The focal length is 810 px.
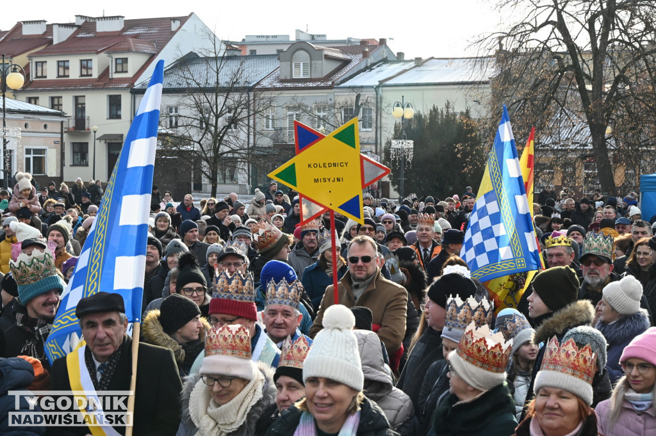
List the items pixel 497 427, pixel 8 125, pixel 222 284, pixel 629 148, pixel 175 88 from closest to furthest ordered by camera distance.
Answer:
pixel 497 427
pixel 222 284
pixel 629 148
pixel 8 125
pixel 175 88

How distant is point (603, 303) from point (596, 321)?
43 centimetres

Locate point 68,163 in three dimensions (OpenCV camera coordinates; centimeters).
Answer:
(-1961, -412, 6166)

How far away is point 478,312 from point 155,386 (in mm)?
1863

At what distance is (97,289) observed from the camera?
15.2ft

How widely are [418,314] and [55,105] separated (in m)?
59.6

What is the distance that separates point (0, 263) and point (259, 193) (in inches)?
340

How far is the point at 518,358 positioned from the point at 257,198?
13323 millimetres

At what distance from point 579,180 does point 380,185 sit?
909 inches

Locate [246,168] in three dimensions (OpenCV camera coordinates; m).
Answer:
(-5.22, -3.18, 52.50)

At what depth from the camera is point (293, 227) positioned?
1550 centimetres

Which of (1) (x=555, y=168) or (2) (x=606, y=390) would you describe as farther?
(1) (x=555, y=168)

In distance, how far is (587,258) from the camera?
7.98 m

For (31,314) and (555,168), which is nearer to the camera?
(31,314)

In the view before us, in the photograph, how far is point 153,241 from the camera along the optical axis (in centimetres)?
930

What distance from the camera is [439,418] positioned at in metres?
4.07

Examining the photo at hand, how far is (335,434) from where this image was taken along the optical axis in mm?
3758

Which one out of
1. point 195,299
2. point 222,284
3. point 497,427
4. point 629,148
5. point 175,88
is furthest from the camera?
point 175,88

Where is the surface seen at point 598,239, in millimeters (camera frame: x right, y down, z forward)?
(2656, 208, 8016)

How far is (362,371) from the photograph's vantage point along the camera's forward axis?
4.11 metres

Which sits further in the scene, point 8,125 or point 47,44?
point 47,44

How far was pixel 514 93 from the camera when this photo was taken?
2508cm

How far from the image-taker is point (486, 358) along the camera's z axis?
4066 mm
